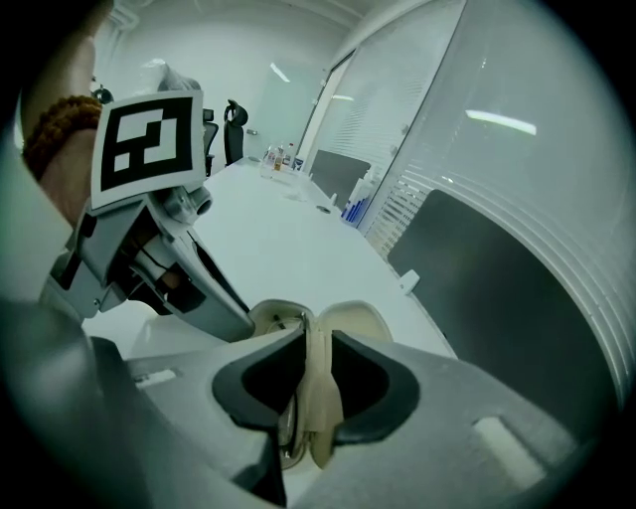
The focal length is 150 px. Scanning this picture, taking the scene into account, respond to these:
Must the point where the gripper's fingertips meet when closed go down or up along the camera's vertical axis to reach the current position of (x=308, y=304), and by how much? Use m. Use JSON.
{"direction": "down", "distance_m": 0.026}

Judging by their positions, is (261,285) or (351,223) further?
(351,223)

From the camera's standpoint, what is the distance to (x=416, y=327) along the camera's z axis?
0.859ft

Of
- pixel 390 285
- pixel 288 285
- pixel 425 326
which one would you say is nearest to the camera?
pixel 288 285

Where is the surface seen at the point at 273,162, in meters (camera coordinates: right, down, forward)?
(-0.232, -0.475, 0.693)

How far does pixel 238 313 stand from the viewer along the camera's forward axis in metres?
0.10

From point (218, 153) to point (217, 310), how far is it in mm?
2858

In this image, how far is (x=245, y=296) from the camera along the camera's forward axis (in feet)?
0.63

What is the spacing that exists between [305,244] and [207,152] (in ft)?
7.35

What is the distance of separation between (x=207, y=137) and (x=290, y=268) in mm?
2363

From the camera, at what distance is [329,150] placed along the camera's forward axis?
0.98 metres

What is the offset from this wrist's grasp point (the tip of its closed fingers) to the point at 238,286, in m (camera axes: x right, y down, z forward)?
(-0.109, -0.005, 0.093)

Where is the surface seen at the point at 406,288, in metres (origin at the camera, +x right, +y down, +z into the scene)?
(0.222, 0.088, 0.341)

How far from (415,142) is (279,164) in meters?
0.98

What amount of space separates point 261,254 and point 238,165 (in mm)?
874

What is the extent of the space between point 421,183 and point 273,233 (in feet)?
1.51

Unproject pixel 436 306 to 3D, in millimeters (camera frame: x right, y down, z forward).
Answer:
(264, 118, 275)

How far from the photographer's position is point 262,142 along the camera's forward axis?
6.495 feet

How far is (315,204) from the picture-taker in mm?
661

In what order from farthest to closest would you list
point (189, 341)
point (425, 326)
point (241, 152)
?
point (241, 152) > point (425, 326) > point (189, 341)

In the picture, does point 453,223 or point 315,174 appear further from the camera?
point 315,174

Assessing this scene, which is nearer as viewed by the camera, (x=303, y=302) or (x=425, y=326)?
(x=303, y=302)

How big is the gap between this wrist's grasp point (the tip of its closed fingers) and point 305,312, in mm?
72

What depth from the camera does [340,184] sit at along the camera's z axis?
0.74 metres

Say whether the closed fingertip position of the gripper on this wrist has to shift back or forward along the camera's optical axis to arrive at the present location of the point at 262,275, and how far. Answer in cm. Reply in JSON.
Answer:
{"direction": "forward", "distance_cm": 12.8}

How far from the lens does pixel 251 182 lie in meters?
0.61

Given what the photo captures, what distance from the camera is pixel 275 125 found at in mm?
1851
